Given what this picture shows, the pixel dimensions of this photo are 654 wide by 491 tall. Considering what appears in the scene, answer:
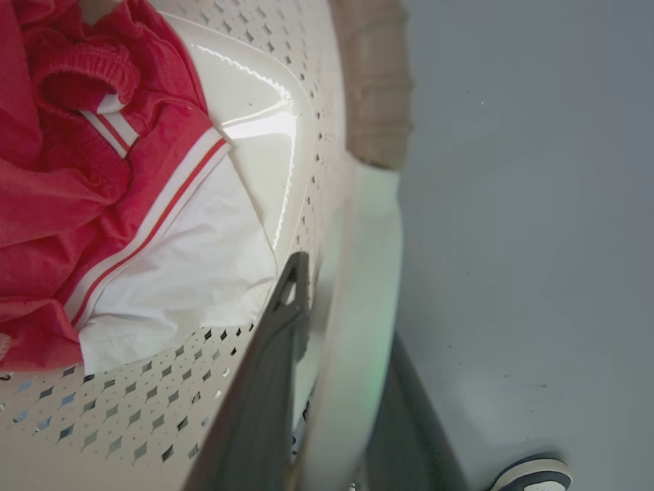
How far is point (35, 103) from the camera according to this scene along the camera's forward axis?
172mm

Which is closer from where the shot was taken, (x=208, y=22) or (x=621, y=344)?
(x=208, y=22)

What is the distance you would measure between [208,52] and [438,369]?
376mm

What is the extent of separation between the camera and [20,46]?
0.156 metres

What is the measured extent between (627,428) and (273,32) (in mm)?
573

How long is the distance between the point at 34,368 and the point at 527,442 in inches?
20.02

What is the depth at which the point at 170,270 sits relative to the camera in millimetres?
216

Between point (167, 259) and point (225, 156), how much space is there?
0.076 meters

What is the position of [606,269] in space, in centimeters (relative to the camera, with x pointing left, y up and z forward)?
(-28.2, -2.4, 33.9)

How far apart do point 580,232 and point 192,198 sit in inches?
13.75

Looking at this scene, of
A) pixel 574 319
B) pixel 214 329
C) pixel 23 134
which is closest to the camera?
pixel 23 134

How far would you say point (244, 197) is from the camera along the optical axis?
22.1 cm

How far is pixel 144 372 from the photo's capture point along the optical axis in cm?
21.2

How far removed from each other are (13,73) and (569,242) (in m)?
0.434

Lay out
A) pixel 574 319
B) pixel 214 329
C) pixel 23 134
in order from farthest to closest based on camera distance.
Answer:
pixel 574 319, pixel 214 329, pixel 23 134

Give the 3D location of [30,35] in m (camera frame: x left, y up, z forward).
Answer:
(0.158, 0.112, 0.166)

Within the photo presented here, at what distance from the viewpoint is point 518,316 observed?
0.361 metres

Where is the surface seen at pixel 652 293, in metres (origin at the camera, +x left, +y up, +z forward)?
(-0.339, -0.050, 0.347)

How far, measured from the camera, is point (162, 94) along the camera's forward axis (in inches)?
7.94

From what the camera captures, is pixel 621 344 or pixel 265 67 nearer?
pixel 265 67

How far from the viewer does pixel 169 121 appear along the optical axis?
0.670 ft

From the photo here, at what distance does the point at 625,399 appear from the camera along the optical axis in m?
0.391

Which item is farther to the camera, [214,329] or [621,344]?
[621,344]
